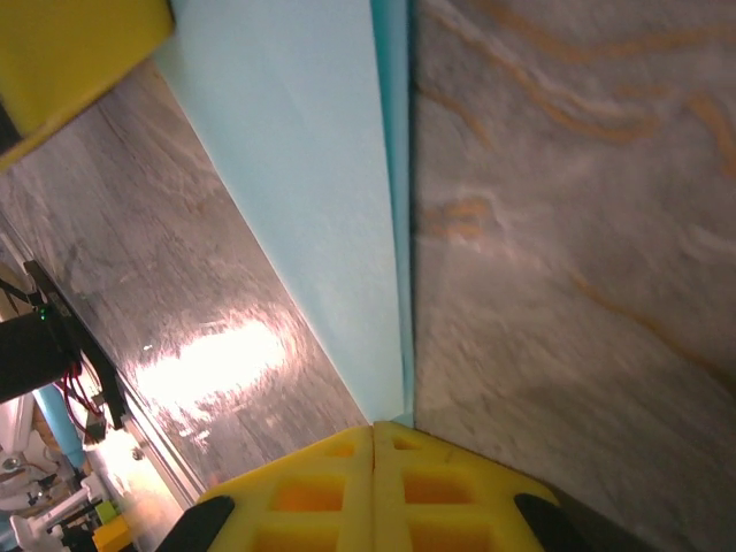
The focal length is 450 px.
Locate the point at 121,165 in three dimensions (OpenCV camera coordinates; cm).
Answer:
(-8.7, -3.9, 15.7)

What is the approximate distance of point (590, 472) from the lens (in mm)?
61

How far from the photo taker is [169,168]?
12.8 centimetres

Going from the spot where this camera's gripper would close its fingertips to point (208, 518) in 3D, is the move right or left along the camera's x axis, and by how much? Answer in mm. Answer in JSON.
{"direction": "left", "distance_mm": 22}

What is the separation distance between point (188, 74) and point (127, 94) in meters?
0.044

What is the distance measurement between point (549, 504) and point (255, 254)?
3.12 inches

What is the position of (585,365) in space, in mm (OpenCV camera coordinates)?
(27, 11, 56)

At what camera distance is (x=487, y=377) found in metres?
0.069

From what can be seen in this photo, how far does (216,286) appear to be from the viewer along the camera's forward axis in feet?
0.432

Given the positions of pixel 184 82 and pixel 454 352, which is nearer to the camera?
pixel 454 352

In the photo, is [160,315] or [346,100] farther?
[160,315]

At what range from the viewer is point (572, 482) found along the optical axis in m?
0.064

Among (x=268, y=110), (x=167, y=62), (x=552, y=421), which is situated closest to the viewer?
(x=552, y=421)

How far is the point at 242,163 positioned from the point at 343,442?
0.202 ft

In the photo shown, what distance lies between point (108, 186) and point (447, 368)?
6.43 inches

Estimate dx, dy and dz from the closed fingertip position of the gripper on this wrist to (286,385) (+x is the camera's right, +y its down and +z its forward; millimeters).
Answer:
(-23, -6, 28)

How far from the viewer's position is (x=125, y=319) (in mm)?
235

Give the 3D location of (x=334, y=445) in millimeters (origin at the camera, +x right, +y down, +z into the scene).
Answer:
(-6, 31, 81)

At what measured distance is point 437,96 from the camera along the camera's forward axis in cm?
5.8

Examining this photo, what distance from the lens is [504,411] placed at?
6.8 centimetres

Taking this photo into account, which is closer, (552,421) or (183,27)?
(552,421)

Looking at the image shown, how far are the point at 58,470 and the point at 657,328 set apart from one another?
1.489m

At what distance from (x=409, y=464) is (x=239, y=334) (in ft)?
0.247

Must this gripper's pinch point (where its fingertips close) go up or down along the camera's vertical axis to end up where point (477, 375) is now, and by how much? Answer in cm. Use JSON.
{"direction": "up", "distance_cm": 2.0}

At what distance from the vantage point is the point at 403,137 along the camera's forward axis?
0.209ft

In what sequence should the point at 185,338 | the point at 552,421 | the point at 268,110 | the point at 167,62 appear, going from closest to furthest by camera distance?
the point at 552,421
the point at 268,110
the point at 167,62
the point at 185,338

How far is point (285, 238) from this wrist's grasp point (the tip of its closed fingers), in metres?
0.047
